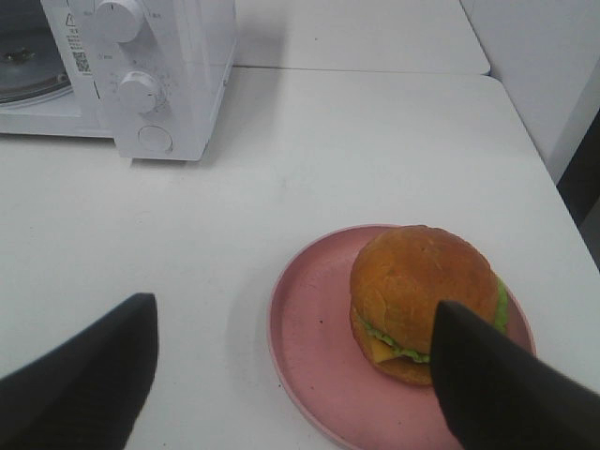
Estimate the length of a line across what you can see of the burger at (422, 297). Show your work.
Physical size: about 11.5 cm
Edges: (357, 342), (483, 256)
Size in pixels = sqrt((483 - 357)^2 + (342 - 256)^2) = 153 px
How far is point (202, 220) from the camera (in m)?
0.484
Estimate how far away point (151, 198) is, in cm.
50.6
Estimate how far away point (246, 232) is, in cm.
47.2
